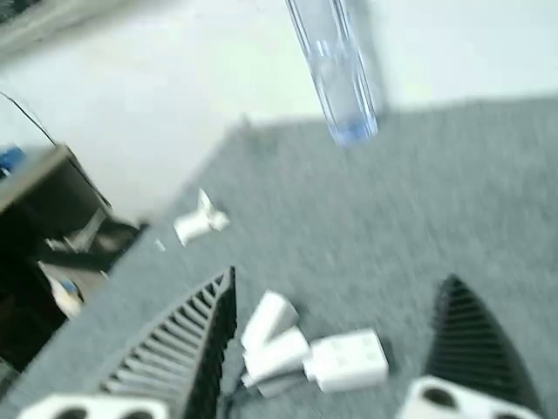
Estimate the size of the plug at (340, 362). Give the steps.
Actual size: about 5.8 cm
Endpoints: (304, 370), (384, 353)
Apparent size = sqrt((384 - 304)^2 + (370 - 353)^2) = 82 px
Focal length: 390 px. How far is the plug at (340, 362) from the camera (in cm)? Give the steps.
Distance from the camera = focal length * actual size / apparent size = 390 * 5.8 / 82 = 27.6 cm
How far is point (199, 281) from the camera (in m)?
0.443
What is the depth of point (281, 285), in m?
0.389
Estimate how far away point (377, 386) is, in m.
0.284
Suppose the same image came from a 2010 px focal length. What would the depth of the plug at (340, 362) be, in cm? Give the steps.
Distance from the camera = focal length * actual size / apparent size = 2010 * 5.8 / 82 = 142.2 cm
